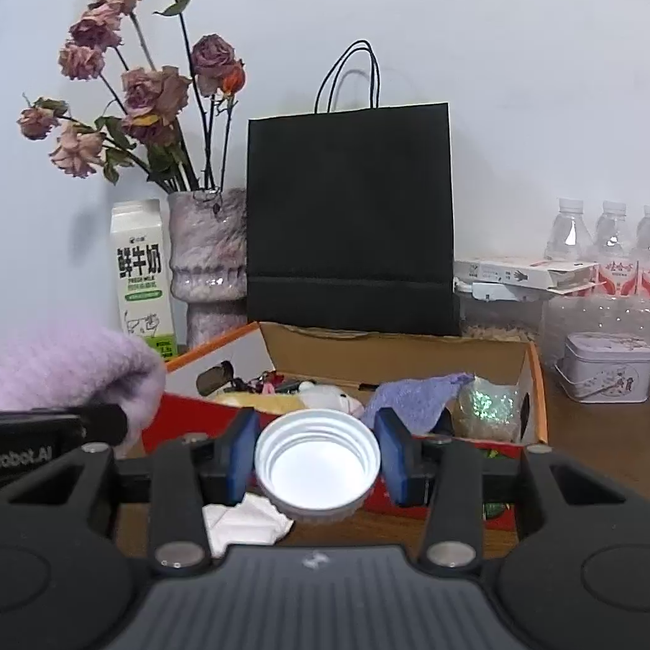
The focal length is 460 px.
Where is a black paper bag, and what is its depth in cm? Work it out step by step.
Position in the image: (348, 193)
Endpoints: (343, 112), (353, 329)
Size in the image = √((353 − 343)² + (329 − 112)²) = 217 px
Real size ≈ 25.5 cm
Distance from the camera = focal length × real size / size in the image = 460 × 25.5 / 217 = 54.1 cm
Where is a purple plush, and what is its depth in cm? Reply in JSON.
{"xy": [65, 367], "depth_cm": 17.0}
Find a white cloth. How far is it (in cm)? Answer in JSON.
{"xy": [255, 522], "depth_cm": 28.3}
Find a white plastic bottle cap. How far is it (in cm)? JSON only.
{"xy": [317, 460], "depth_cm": 13.1}
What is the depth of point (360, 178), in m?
0.507
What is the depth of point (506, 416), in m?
0.352
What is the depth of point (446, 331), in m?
0.506
